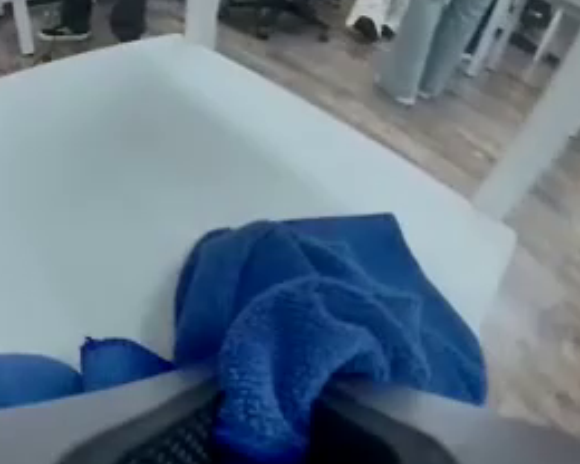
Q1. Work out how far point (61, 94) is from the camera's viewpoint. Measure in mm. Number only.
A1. 220

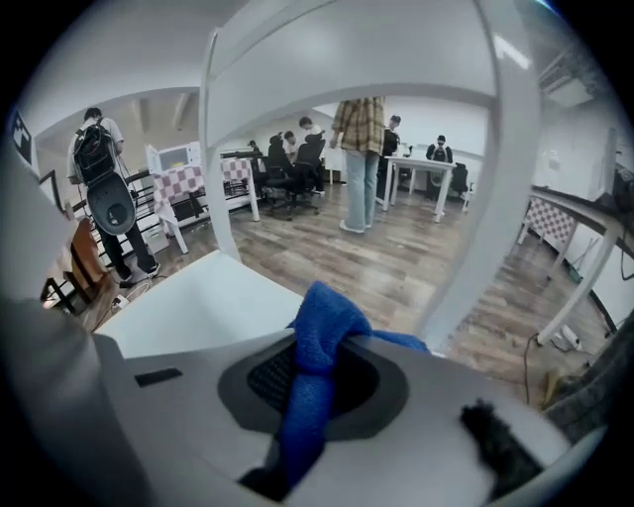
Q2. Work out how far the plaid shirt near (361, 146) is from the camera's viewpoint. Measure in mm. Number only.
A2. 979

